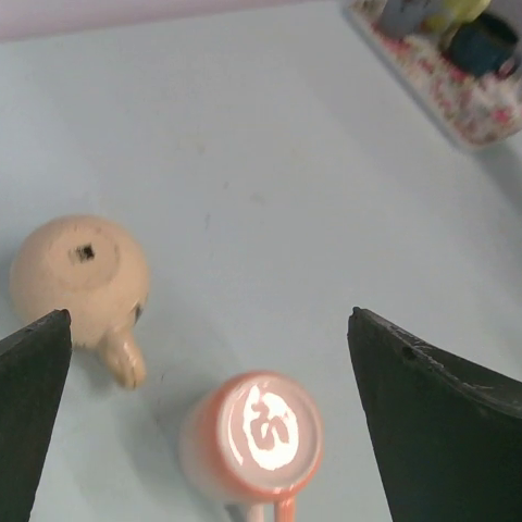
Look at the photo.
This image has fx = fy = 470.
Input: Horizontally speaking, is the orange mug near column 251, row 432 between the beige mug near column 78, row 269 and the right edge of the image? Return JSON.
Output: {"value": "yes"}
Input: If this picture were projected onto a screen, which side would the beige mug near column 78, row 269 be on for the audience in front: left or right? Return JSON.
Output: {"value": "left"}
